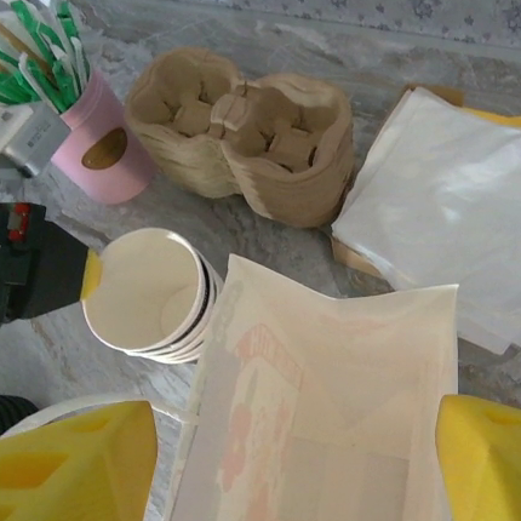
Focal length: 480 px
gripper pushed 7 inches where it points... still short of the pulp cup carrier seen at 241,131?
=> Yes
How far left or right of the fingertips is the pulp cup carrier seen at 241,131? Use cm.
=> Left by 4.5 centimetres
